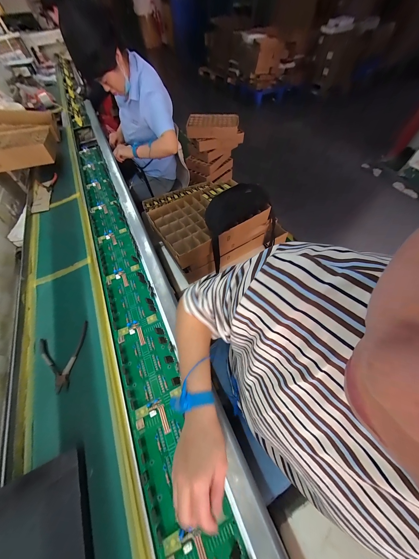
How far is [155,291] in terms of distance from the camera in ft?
1.638

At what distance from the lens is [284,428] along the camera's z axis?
0.232 metres

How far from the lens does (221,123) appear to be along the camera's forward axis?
52.81 inches

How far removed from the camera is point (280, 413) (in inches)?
9.21

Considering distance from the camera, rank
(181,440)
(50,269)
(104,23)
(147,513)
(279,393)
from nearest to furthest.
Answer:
(279,393) < (181,440) < (147,513) < (50,269) < (104,23)

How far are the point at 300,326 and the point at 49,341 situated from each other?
1.851 feet

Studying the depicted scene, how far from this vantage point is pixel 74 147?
94.7 centimetres

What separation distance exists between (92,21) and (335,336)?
1.196m

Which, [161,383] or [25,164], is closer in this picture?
[161,383]

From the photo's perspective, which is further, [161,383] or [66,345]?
[66,345]

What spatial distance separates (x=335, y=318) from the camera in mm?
179

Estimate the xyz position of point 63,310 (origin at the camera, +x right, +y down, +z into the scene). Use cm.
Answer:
(-39.8, 8.5, 49.9)

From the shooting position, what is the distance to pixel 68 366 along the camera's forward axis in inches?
16.01

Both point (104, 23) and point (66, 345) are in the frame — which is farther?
point (104, 23)

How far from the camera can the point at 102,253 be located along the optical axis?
57.6cm

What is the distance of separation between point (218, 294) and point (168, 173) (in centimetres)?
104.4

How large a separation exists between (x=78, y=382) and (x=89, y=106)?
61.73 inches

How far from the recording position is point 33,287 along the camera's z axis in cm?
52.3

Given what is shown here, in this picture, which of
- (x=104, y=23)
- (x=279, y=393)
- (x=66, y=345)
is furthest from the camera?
(x=104, y=23)

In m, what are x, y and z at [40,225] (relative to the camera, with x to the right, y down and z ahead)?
(-0.611, -0.195, 0.663)

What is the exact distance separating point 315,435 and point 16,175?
147.5 centimetres

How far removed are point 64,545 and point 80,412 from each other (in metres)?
0.170

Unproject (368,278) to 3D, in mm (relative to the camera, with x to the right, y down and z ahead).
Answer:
(145, -1, 168)
